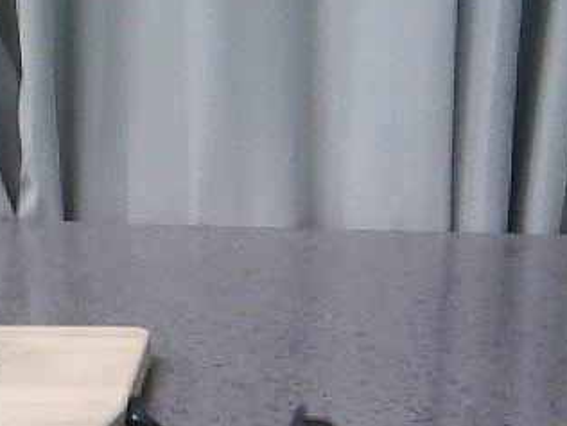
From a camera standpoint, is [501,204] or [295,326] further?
[501,204]

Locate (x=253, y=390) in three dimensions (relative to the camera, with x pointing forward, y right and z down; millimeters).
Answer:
(437, -15, 89)

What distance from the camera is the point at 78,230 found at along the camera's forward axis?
2.465 ft

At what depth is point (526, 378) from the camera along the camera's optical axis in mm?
460

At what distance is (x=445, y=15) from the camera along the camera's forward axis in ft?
2.425

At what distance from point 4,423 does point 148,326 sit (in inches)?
6.77

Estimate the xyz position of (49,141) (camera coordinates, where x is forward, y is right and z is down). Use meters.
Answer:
(0.767, -0.202, -0.062)

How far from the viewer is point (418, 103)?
2.487 ft

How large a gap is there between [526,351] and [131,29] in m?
0.459

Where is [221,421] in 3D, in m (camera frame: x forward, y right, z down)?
(0.405, -0.029, 0.097)

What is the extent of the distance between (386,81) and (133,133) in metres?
0.231

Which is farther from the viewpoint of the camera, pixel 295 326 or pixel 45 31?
pixel 45 31

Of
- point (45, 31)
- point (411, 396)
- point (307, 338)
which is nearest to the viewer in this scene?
point (411, 396)

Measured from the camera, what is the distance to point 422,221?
0.779 m

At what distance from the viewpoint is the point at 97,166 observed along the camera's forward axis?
0.803 m

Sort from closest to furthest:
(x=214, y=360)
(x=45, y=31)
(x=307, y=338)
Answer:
(x=214, y=360)
(x=307, y=338)
(x=45, y=31)

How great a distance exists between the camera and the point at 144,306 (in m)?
0.562

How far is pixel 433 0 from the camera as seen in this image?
0.738 m

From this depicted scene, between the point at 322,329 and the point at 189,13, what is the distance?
1.112ft

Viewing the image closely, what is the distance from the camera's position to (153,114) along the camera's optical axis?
0.790 m

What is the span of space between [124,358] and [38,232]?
13.47 inches

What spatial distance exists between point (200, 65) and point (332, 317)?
0.972ft

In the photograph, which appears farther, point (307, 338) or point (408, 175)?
point (408, 175)
